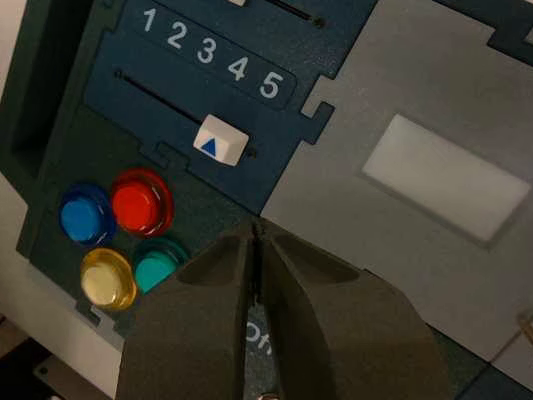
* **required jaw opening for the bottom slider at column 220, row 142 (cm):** 2.0
